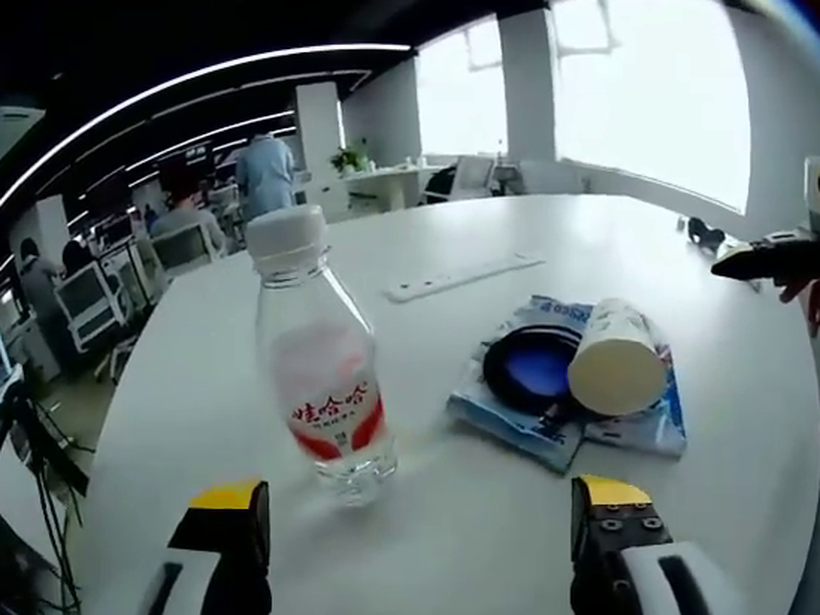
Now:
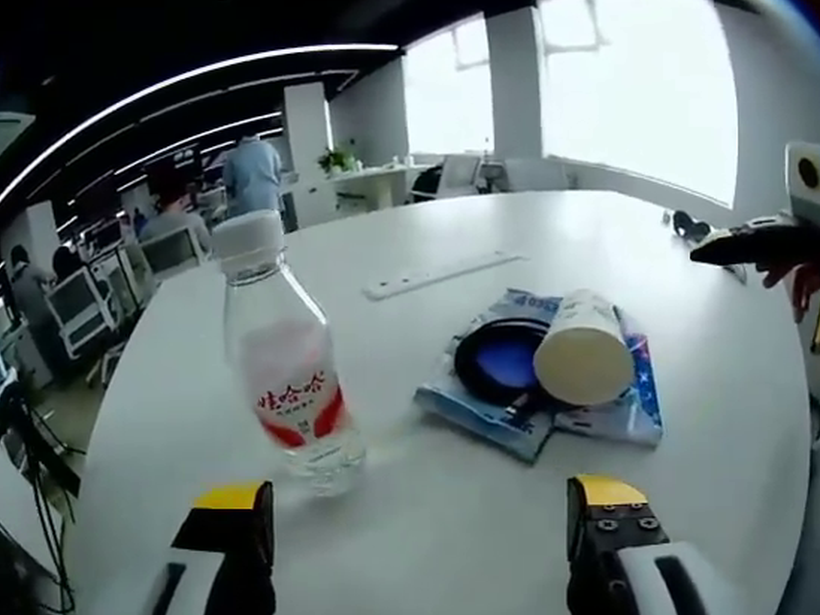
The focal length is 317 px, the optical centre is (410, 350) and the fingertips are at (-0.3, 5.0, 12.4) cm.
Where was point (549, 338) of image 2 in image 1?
[584, 349]
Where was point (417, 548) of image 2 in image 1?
[449, 558]
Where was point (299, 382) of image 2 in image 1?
[341, 394]
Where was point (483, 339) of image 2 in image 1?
[512, 346]
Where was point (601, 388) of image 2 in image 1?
[633, 399]
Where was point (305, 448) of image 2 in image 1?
[340, 460]
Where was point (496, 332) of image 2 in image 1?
[525, 339]
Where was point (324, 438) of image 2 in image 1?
[361, 450]
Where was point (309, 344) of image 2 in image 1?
[344, 348]
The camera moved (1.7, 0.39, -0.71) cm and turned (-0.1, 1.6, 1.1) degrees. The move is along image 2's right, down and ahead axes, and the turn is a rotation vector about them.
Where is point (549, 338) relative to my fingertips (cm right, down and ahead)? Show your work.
In image 1: (584, 349)
Lens distortion: too large to triangulate
Depth ≈ 19.8 cm
Right of the camera ≈ 9.3 cm
Down from the camera ≈ -0.8 cm
Offset = (right, down, depth) - fingertips = (9.3, -0.8, 19.8) - (-0.3, 5.0, 12.4) = (9.6, -5.8, 7.4) cm
Is that point where the fingertips would close? no
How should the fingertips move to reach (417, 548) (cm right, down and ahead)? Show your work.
In image 1: (449, 558)
Lens distortion: too large to triangulate
Depth ≈ 16.4 cm
Right of the camera ≈ 0.4 cm
Down from the camera ≈ 12.0 cm
Offset = (right, down, depth) - fingertips = (0.4, 12.0, 16.4) - (-0.3, 5.0, 12.4) = (0.7, 7.0, 4.0) cm
Is that point where the fingertips would close? no
